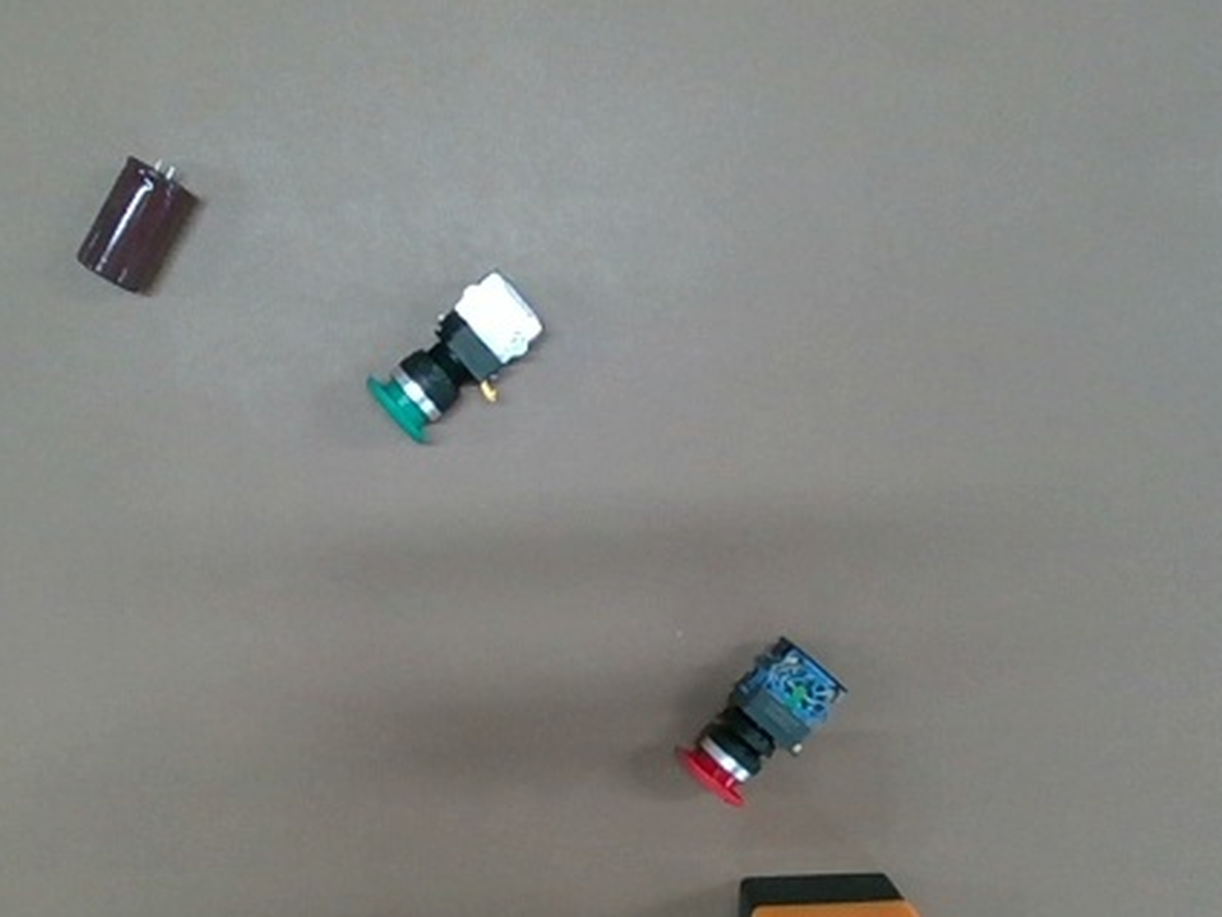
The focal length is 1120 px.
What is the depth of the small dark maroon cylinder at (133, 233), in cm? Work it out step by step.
Actual size ≈ 5.2 cm
Edges: (108, 277), (168, 172)
Apparent size = √((168 − 108)² + (277 − 172)²) = 121 px
Distance = focal length × actual size ÷ apparent size = 1120 × 5.2 ÷ 121 = 48.1 cm
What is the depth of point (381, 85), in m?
0.491
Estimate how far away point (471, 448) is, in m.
0.523
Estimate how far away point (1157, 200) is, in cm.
50.2
